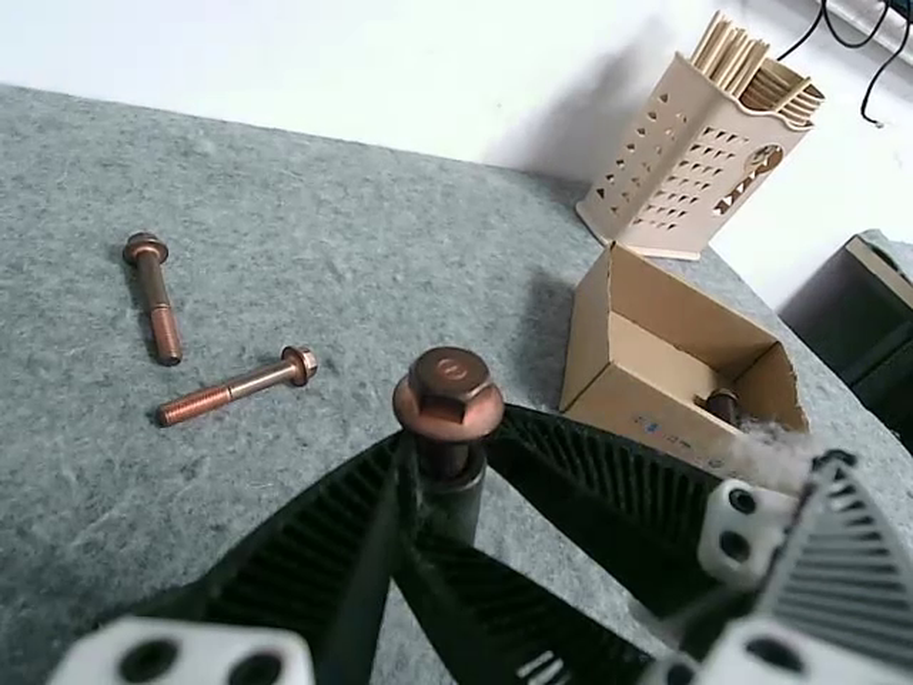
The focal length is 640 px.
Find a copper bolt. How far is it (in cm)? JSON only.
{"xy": [296, 367], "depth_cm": 30.6}
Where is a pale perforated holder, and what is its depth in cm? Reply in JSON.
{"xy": [695, 153], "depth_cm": 52.2}
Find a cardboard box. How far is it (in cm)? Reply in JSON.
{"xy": [654, 343], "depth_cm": 49.7}
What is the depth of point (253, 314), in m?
0.333
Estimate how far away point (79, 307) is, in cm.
28.9
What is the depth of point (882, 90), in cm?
75.5
